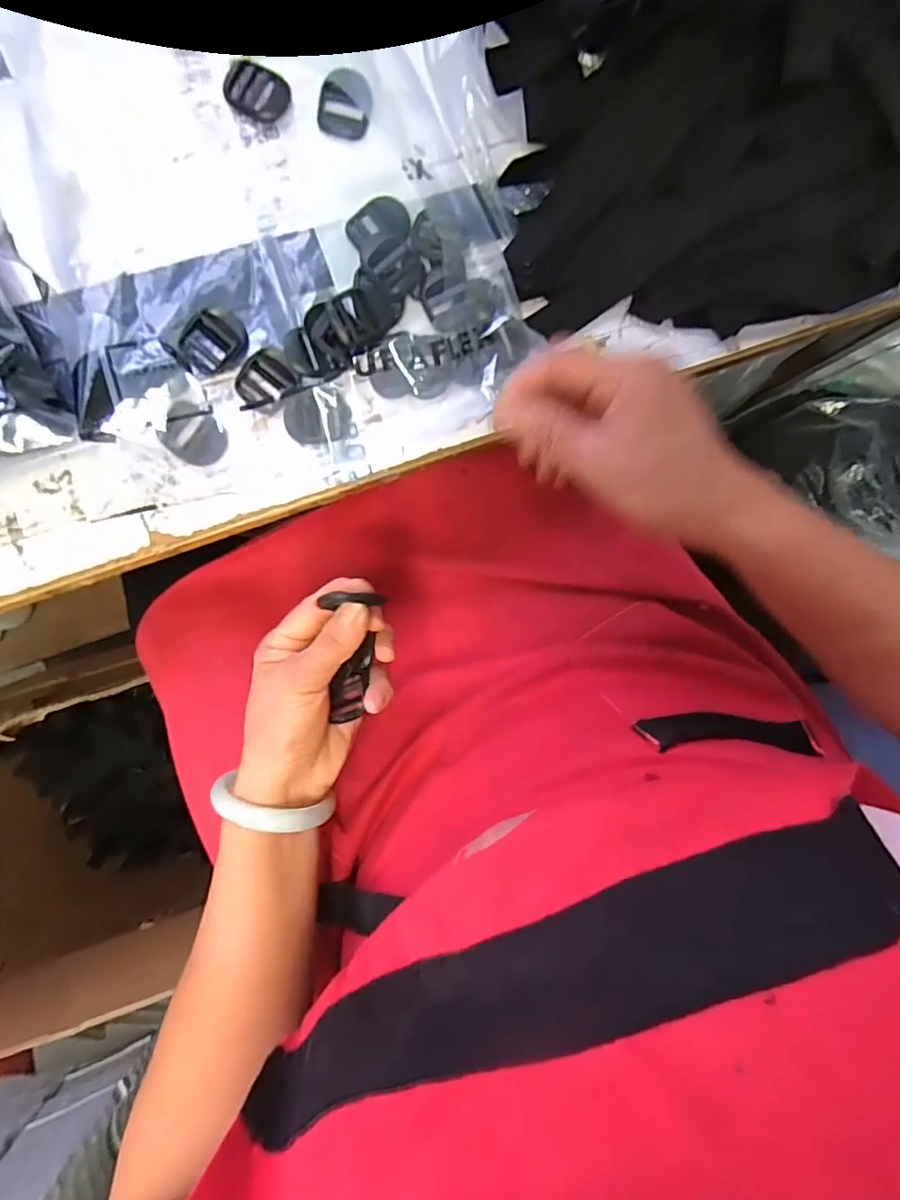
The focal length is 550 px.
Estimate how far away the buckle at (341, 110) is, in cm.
34.4
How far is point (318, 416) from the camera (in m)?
0.336
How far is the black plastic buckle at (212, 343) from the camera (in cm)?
33.5
